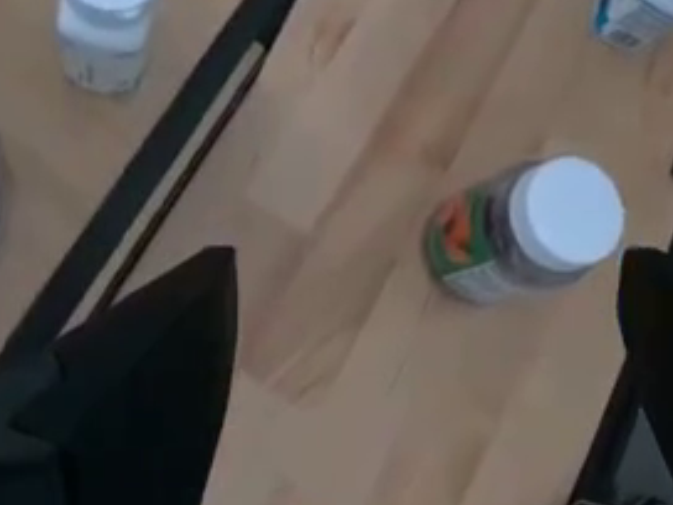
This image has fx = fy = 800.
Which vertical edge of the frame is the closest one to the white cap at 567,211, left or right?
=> Right.
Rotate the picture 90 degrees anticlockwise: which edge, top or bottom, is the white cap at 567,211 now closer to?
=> Top.
